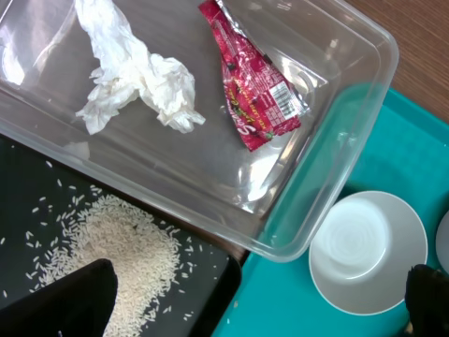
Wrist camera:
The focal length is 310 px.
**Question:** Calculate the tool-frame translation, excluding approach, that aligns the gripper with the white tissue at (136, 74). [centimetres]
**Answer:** 9.9 to the left, then 3.4 up

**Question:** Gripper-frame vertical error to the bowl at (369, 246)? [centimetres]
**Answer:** 15.0 down

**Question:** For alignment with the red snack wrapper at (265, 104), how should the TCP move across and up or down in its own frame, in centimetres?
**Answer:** 0.3 to the right, then 0.2 up

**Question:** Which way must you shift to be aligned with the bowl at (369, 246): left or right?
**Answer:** right

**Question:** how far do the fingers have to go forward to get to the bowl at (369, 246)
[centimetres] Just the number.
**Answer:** 19.1

